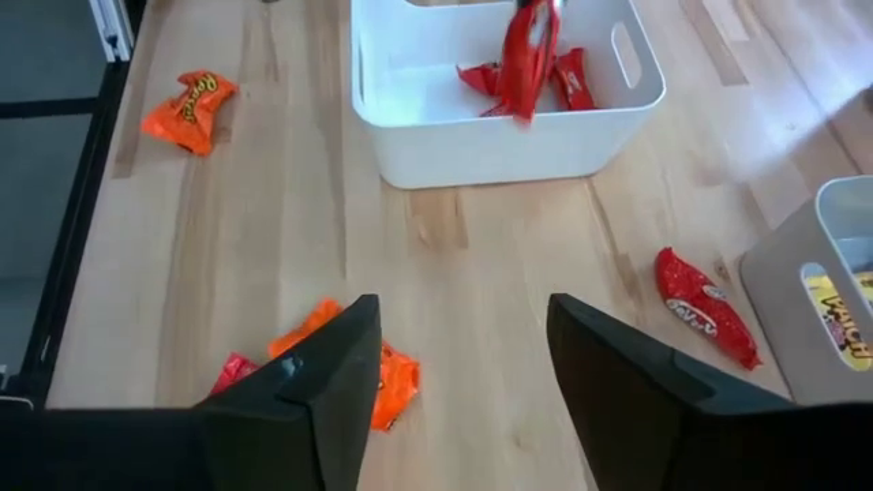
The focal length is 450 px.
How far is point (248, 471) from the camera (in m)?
0.041
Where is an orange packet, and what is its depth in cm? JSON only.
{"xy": [180, 120], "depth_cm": 33.9}
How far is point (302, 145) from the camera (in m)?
0.352
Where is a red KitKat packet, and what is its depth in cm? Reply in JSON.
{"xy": [692, 295], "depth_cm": 28.1}
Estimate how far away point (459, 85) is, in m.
0.374
